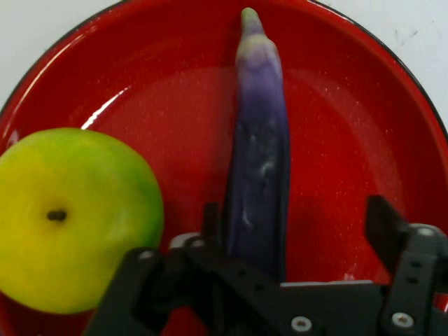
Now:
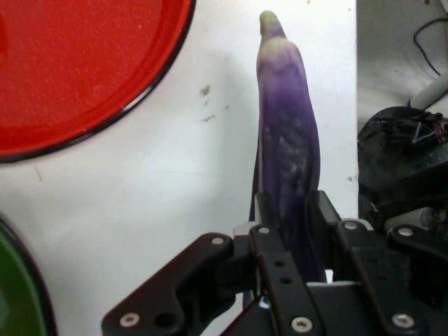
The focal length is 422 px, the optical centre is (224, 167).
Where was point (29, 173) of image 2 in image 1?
out of view
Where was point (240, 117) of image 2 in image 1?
out of view
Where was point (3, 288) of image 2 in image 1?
out of view
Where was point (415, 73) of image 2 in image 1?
out of view
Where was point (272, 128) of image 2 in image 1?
moved
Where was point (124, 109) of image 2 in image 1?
out of view
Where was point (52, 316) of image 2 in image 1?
out of view
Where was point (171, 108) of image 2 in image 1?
out of view
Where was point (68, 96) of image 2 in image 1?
out of view
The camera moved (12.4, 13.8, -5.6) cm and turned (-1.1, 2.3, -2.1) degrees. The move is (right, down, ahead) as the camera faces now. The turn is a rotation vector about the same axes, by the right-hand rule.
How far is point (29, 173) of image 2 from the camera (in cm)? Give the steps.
Same point in image 1: out of view, so can't triangulate
Depth ~ 26.8 cm
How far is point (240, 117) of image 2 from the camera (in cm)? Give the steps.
Same point in image 1: out of view, so can't triangulate
Depth ~ 28.5 cm
